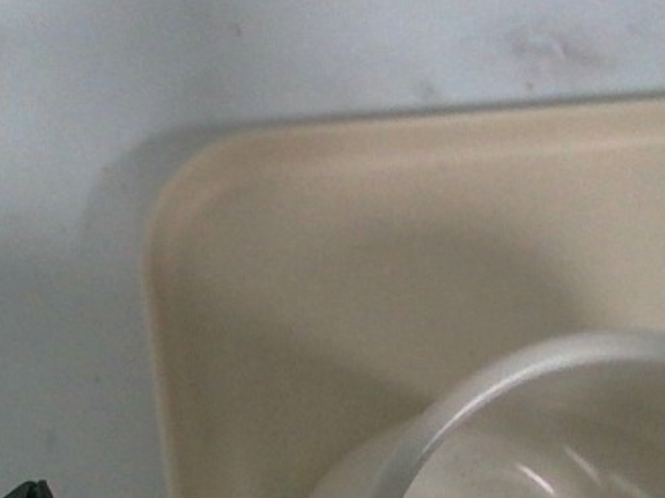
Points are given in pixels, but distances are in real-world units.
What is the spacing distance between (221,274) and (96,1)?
0.276 feet

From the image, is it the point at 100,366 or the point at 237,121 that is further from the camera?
the point at 237,121

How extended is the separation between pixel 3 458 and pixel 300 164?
0.103 m

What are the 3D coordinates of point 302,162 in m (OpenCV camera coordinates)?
(-0.008, -0.022, 0.215)

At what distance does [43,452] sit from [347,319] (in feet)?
0.260

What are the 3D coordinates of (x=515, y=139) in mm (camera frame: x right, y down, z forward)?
(50, -30, 230)

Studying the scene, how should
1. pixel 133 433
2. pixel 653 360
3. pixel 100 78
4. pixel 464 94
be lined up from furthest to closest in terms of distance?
pixel 464 94 → pixel 100 78 → pixel 133 433 → pixel 653 360

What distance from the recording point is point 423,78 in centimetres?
23.5

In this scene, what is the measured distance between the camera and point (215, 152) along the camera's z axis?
0.205m

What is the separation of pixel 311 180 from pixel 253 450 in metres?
0.072

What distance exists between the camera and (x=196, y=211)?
0.205m

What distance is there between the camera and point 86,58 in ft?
0.709

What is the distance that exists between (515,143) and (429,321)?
0.058 metres

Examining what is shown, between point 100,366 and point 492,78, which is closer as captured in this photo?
point 100,366

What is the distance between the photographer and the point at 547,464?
19.4cm

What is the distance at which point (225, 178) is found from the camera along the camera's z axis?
8.22 inches

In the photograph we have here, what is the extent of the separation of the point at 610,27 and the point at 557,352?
6.46 inches

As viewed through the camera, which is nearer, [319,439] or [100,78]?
[319,439]

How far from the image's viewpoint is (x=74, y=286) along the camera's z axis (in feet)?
0.638

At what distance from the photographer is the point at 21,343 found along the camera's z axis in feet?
0.614

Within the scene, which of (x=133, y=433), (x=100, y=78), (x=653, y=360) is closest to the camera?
(x=653, y=360)

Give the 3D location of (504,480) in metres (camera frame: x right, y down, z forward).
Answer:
(0.042, 0.056, 0.195)

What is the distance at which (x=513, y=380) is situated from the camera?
4.77 inches
